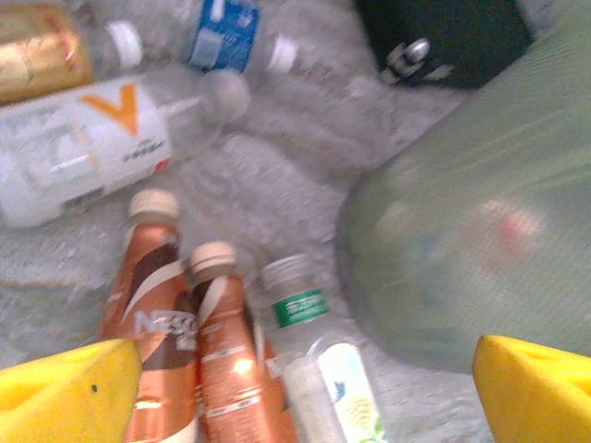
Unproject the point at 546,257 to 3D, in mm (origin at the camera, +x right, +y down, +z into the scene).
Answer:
(123, 17, 179)

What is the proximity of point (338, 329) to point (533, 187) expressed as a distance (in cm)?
15.3

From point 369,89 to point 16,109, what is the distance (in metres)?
0.352

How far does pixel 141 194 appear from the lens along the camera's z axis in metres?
0.249

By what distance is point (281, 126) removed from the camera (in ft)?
1.169

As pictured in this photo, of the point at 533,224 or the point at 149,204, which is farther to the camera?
the point at 149,204

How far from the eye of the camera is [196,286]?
0.254m

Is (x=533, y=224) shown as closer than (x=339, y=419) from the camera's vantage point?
Yes

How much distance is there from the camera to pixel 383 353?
0.333m

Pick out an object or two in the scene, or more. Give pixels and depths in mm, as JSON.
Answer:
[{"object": "black case", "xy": [443, 38], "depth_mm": 424}]

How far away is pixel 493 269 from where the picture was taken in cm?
20.6

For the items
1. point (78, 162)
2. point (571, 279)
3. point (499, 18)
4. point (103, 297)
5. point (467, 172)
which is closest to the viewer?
point (571, 279)

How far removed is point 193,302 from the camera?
24.9cm

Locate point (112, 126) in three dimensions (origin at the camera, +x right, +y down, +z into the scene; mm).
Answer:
(-111, -56, 213)

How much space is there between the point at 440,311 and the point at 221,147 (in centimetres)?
22.1

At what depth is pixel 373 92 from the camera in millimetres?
437

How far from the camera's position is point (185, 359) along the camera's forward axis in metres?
0.208

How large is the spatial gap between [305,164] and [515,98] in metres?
0.195
